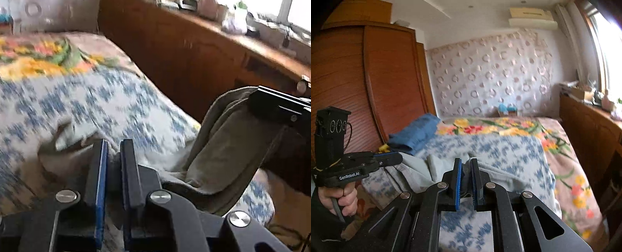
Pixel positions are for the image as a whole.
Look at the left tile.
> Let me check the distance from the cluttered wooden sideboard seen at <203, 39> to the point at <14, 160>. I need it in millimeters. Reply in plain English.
The cluttered wooden sideboard seen at <203, 39> and the point at <14, 160> sit about 1391 mm from each other.
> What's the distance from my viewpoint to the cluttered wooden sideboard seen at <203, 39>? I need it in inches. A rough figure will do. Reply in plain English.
The cluttered wooden sideboard seen at <203, 39> lies at roughly 58 in from the camera.
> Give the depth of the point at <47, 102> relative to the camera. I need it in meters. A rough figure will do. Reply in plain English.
The depth of the point at <47, 102> is 0.44 m.
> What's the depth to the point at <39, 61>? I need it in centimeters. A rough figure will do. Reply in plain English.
The point at <39, 61> is at a depth of 111 cm.
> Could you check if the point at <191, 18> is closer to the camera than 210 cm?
Yes
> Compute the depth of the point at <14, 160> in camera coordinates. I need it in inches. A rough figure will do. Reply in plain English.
In camera coordinates, the point at <14, 160> has a depth of 12 in.
